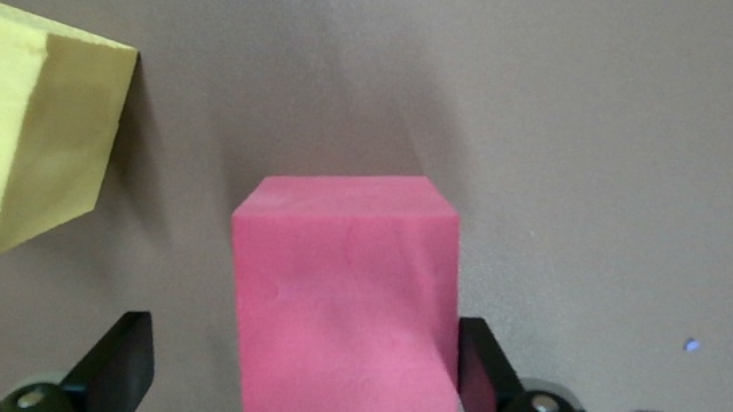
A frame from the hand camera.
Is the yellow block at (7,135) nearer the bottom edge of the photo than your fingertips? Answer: No.
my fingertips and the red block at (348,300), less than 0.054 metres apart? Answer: Yes
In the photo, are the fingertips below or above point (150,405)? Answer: The fingertips appear above point (150,405) in the photo.
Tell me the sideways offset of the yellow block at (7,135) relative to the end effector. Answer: Just about 7.7 centimetres left.
